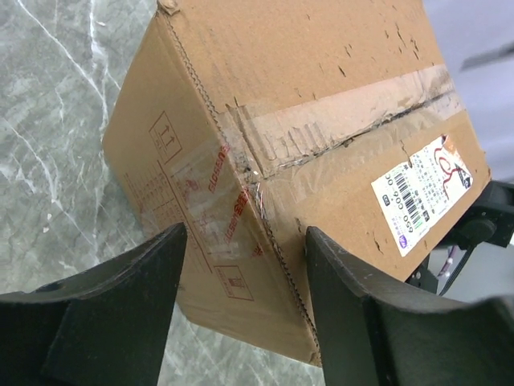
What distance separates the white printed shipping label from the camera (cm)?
21.2

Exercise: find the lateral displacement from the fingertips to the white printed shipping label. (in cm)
right by 11.7

